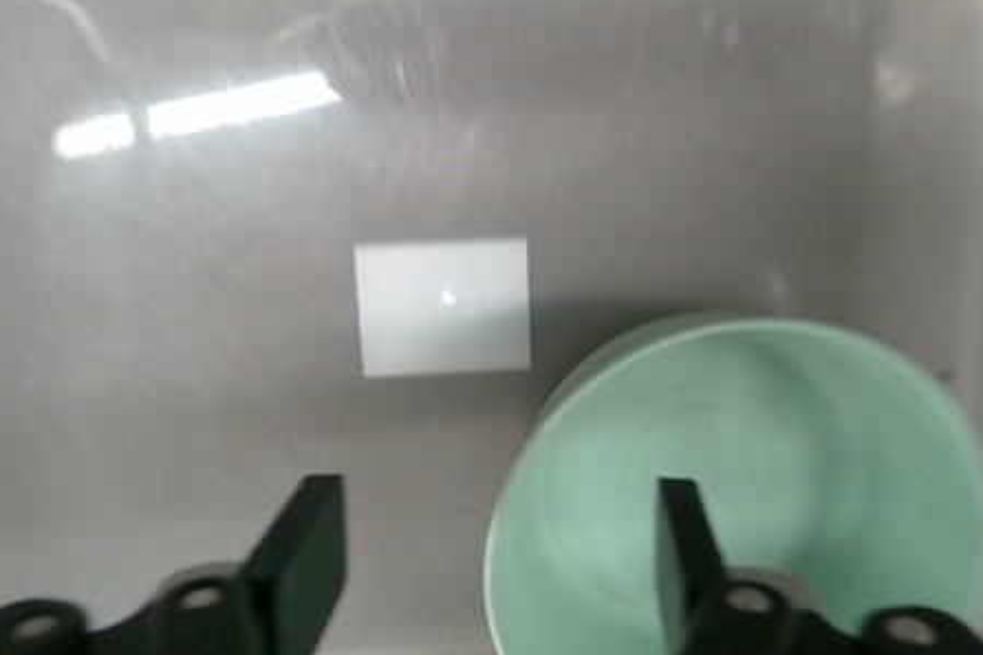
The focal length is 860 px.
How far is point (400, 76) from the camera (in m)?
0.22
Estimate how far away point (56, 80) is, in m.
0.21
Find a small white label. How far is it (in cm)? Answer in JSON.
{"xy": [441, 307], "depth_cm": 23.1}
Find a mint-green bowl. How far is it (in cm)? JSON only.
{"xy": [763, 488], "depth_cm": 24.7}
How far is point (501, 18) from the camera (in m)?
0.22
